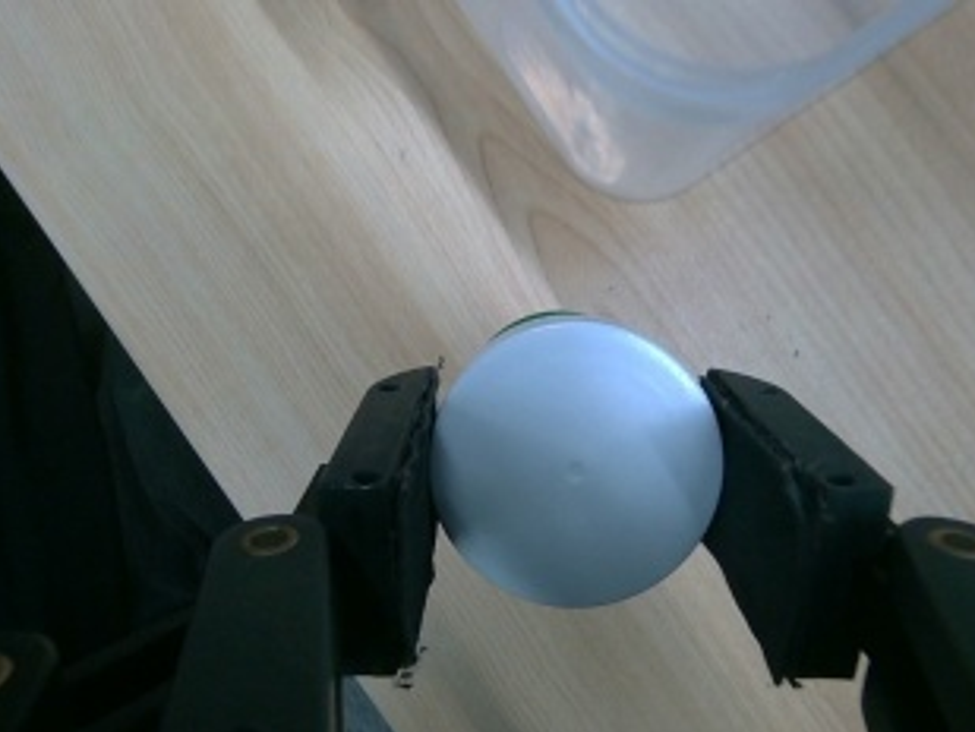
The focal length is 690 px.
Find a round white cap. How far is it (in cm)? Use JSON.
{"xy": [575, 459], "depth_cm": 8.6}
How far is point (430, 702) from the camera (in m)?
0.219
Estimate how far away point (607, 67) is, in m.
0.212
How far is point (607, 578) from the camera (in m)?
0.088
